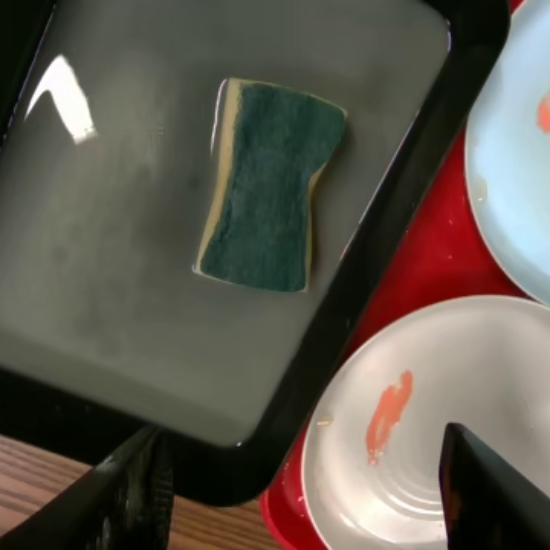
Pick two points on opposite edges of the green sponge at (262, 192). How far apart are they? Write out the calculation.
Real size ≈ 8.7 cm
Endpoints: (241, 283), (288, 88)
Apparent size = √((288 − 241)² + (283 − 88)²) = 201 px
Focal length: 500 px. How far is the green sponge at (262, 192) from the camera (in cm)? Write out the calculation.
Depth = focal length × real size / apparent size = 500 × 8.7 / 201 = 21.6 cm
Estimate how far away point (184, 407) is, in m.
0.264
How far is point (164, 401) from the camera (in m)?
0.262
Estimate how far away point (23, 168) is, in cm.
22.8
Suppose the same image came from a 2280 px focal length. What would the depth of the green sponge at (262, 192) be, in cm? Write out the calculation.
Depth = focal length × real size / apparent size = 2280 × 8.7 / 201 = 98.7 cm
